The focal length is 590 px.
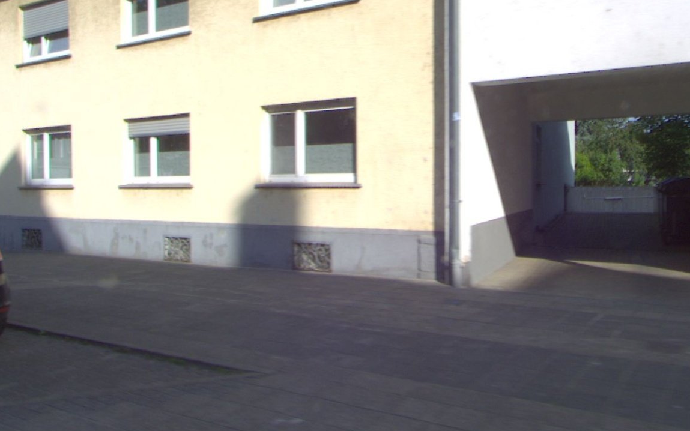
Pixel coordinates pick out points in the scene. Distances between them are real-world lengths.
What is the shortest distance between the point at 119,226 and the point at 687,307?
10.5 m

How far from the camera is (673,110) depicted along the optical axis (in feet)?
35.0

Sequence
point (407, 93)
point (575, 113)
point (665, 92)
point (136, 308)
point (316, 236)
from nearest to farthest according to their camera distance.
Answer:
point (136, 308)
point (407, 93)
point (316, 236)
point (665, 92)
point (575, 113)

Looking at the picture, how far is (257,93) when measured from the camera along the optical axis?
33.5ft

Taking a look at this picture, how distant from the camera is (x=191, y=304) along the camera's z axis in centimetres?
742

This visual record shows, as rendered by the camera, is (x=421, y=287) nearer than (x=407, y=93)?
Yes

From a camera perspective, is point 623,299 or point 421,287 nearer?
point 623,299

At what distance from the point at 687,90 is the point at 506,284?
5880mm

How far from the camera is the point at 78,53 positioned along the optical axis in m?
13.2

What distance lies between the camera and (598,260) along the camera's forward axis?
10.2 m

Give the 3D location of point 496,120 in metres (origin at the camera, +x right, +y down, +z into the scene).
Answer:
(2.40, -1.44, 9.13)

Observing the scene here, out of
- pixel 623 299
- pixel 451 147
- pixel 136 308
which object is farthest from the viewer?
pixel 451 147

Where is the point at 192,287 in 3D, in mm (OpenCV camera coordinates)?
(-2130, 971, 8641)

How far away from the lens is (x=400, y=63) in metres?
8.53

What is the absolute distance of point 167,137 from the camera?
14092 mm

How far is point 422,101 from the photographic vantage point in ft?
27.5

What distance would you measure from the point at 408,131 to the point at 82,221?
26.9 feet

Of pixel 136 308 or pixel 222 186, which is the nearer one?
pixel 136 308

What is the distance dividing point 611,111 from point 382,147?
5.50m

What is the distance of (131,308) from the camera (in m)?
7.33

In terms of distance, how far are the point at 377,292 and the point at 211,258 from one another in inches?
176

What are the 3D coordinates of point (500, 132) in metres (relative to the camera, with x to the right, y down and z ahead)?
(2.56, -1.30, 9.43)

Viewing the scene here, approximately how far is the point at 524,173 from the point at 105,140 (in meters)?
8.68
